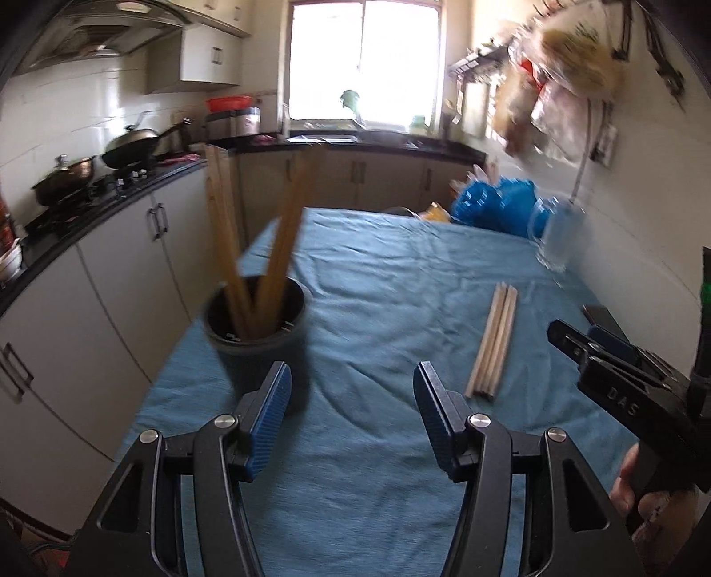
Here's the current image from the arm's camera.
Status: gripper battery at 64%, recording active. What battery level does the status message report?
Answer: 64%
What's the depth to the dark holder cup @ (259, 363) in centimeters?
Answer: 17.1
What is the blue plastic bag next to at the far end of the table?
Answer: The blue plastic bag is next to a clear pitcher with a handle.
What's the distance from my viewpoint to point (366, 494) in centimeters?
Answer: 17.0
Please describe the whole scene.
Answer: A table with a blue cloth stands in a kitchen, holding a dark pot with wooden sticks in it and more sticks lying to the right. Pale cabinets with a dark counter and pans on a stove run along the left, and a bright window is at the back. Black gripper jaws are in the foreground, with another black device held by a hand at the right.
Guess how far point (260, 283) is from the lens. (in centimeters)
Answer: 20.9
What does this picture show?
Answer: It shows a kitchen with a cloth-covered table, seen from behind the black jaws of a gripper.
